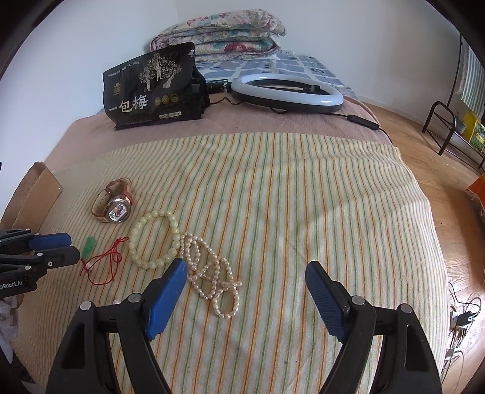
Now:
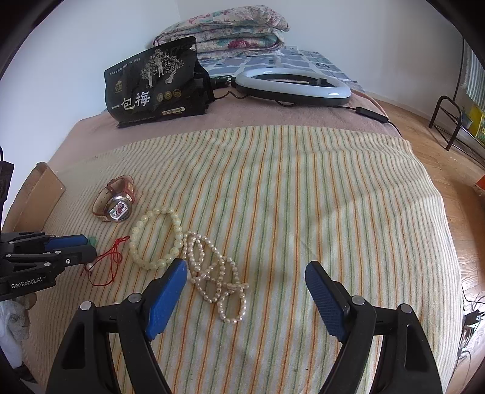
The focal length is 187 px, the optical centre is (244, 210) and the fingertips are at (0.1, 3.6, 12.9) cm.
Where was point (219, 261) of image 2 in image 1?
[214, 261]
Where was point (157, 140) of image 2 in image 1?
[154, 144]
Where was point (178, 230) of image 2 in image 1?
[175, 232]
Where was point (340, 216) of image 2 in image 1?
[327, 220]
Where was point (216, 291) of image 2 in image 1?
[211, 288]
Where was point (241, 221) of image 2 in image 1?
[234, 223]
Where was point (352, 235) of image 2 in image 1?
[338, 238]
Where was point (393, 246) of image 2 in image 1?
[377, 249]
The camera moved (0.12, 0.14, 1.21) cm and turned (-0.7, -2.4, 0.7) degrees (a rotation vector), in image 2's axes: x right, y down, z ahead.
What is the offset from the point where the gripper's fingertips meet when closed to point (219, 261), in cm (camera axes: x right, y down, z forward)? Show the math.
Same point in image 1: (214, 261)
Lens distortion: small
With the camera's turn undone = (214, 261) rotated by (0.7, 2.4, -0.7) degrees = (223, 259)
Shift in x = 223 - 219 = 4 px, too small to triangulate
Depth by eye ~ 13.7 cm
Right of the camera = (x - centre x) * depth / focal length = (219 - 244) * 13.7 / 187 = -1.8 cm
Down from the camera = (y - centre y) * depth / focal length = (261 - 210) * 13.7 / 187 = 3.7 cm
From the fingertips = (right, down, depth) - fingertips = (-1.8, 3.7, 13.7) - (0.1, 3.6, 12.9) = (-1.9, 0.1, 0.8) cm
Is that point where the fingertips would close? maybe
